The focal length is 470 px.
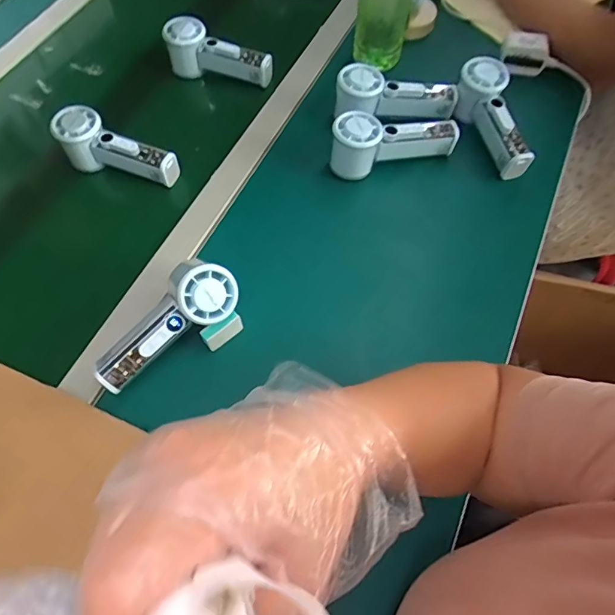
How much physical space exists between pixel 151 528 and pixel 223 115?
0.687 metres

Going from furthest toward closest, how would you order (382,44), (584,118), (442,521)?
(584,118) → (382,44) → (442,521)

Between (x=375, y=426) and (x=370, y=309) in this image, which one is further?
(x=370, y=309)

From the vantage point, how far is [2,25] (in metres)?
0.795

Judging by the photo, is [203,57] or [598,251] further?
[598,251]

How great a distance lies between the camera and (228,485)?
0.502 ft

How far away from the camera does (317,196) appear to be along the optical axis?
596 millimetres

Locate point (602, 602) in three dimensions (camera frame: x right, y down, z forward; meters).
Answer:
(0.127, 0.127, 0.202)

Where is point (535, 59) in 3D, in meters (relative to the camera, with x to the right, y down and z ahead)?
(0.304, -0.332, 0.637)

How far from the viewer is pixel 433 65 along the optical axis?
0.792 m

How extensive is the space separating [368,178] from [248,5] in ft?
1.597

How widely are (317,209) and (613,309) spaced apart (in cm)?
63.6

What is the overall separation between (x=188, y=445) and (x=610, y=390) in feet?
0.836

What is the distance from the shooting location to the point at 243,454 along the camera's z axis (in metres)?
0.164

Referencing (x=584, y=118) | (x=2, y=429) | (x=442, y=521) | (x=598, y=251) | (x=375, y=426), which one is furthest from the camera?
(x=598, y=251)

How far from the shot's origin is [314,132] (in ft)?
1.974

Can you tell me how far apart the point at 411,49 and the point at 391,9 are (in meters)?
0.197

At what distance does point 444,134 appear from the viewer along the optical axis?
0.553 metres

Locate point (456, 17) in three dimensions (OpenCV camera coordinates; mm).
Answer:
(218, -427, 700)

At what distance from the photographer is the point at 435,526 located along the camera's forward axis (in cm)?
37.5

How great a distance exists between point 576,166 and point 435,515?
26.65 inches

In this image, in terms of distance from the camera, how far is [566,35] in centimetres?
75.7

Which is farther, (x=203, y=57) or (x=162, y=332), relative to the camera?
(x=203, y=57)
